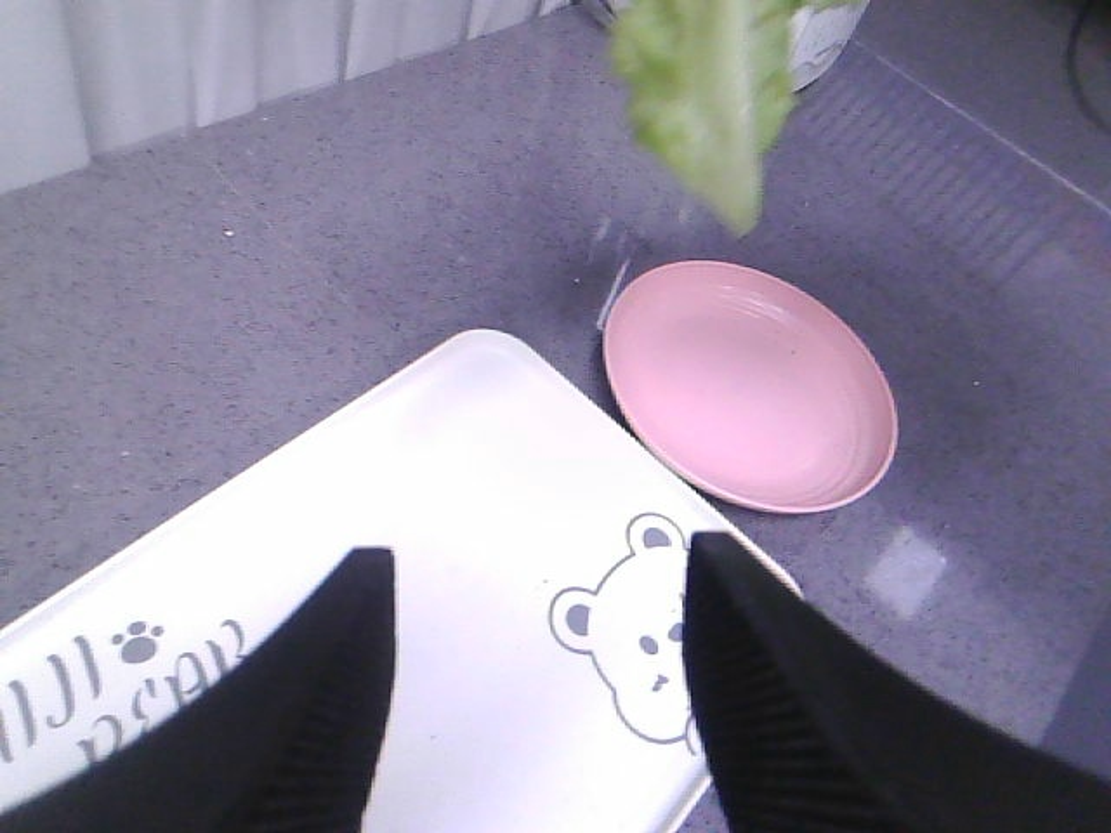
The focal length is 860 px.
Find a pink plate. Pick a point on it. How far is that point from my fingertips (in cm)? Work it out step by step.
Where the fingertips would meet: pixel (535, 596), depth ≈ 12.0 cm
Pink plate: pixel (747, 386), depth ≈ 58.1 cm
Ahead = object depth - fingertip depth = 58.1 - 12.0 = 46.1 cm
Right of the fingertips ≈ 14.4 cm
Down from the fingertips ≈ -2.7 cm
Straight-line distance = √(ahead² + right² + down²) = √(46.1² + 14.4² + (-2.7)²) = 48.4 cm
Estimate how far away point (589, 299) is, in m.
0.60
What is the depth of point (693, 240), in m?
0.67
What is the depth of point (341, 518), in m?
0.46
